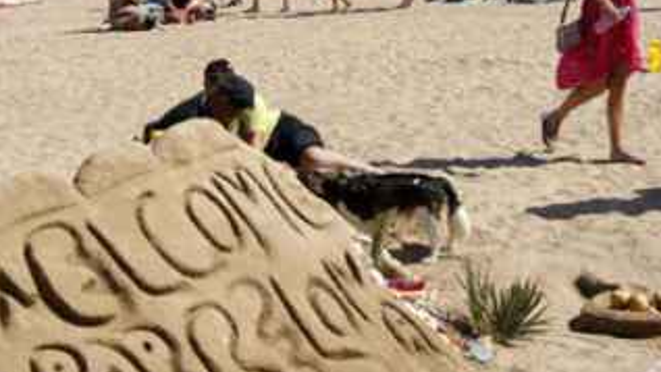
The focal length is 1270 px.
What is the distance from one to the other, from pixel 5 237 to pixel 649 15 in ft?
45.2

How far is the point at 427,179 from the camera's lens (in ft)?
18.7

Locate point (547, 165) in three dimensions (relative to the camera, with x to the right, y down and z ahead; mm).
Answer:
(1328, -128, 7793)

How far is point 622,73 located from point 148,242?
4302mm

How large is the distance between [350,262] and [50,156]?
462 cm

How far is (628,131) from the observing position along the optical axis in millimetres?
8825

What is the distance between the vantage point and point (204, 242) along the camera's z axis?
3.91m

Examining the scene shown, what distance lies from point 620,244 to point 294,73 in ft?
20.3

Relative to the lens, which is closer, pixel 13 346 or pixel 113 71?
pixel 13 346

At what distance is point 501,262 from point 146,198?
2360mm

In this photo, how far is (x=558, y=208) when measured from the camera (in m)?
6.72

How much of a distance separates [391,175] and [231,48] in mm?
8291

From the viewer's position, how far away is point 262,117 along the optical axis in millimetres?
5867

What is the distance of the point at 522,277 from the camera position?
5598 millimetres

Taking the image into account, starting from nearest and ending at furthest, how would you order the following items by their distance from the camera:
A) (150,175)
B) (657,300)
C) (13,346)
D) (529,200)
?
(13,346) < (150,175) < (657,300) < (529,200)

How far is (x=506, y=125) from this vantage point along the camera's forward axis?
9.17m

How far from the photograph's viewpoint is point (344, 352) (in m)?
4.04

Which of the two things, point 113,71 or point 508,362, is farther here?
point 113,71

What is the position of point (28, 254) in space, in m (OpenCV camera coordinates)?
(-0.82, 0.19, 3.47)

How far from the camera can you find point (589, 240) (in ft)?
20.1

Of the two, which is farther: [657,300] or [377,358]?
[657,300]

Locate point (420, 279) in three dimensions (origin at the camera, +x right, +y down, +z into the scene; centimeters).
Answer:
(39, 40, 551)

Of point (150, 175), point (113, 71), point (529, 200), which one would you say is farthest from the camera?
point (113, 71)
